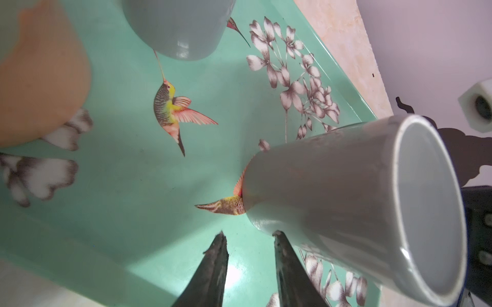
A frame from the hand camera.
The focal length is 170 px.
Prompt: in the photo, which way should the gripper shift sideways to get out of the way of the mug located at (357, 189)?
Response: Left.

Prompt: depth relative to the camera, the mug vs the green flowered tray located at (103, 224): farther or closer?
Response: Closer.

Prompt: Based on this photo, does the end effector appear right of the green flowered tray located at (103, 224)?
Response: Yes.

